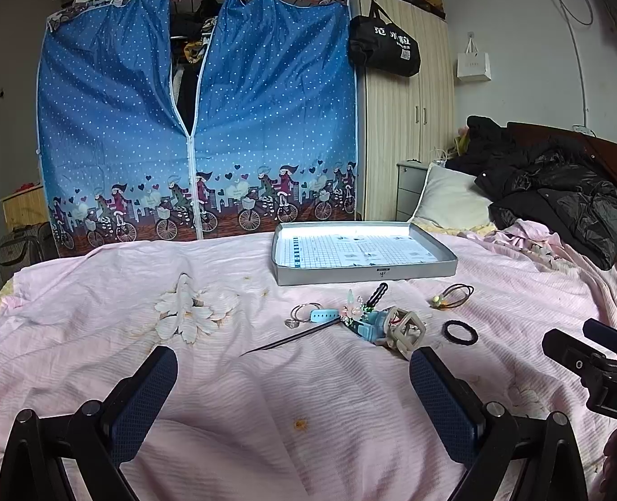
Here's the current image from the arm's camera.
d(the blue watch strap at pixel (326, 315), the flowered hair stick at pixel (289, 338)) (cm): 7
depth reading for the blue dotted fabric wardrobe at pixel (194, 114) (cm): 100
distance from camera to the point at (185, 133) (cm): 99
nearer of the wooden cupboard at pixel (406, 114) and the point at (218, 300): point at (218, 300)
straight-line distance the wooden cupboard at pixel (406, 114) to the black scrunchie at pixel (461, 330) (cm): 137
farther from lens, the bead at pixel (453, 294) or the flowered hair stick at pixel (289, 338): bead
Distance (the shallow grey tray at pixel (363, 276), the pillow at pixel (452, 200)) (cm): 69
range to the blue watch strap at pixel (326, 315) (cm): 38
